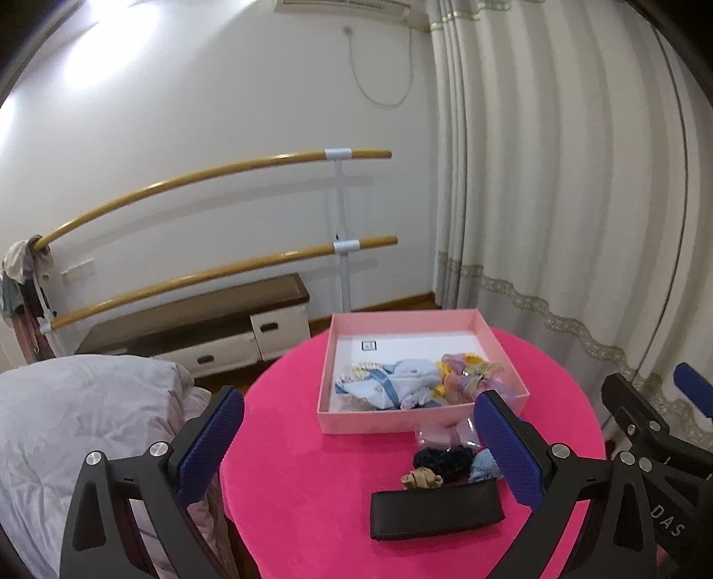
What's the camera's distance to point (512, 355)? I need it in feet.
1.7 ft.
Quick sanity check: point (183, 347) more than 2 ft out from the camera? Yes or no?
Yes.
How far does the camera sit from point (306, 216)? I need it in feet.
5.3 ft.
depth check: point (443, 416) vs point (493, 178), which is farther
Point (493, 178).
Give me the range from the camera to point (312, 366). I need it in feet.
1.7 ft.
Estimate the distance between the camera and point (434, 299). I need it in feet.
7.2 ft.
how far between point (493, 178) and point (512, 355)
I need it in feet.
3.7 ft.
